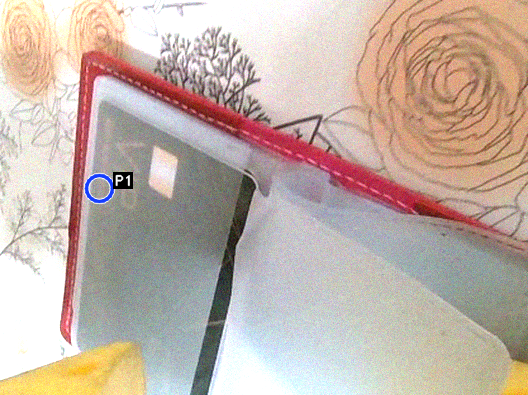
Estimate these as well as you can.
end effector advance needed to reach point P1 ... 0.054 m.
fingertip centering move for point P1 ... 0.047 m to the left, 0.010 m up.
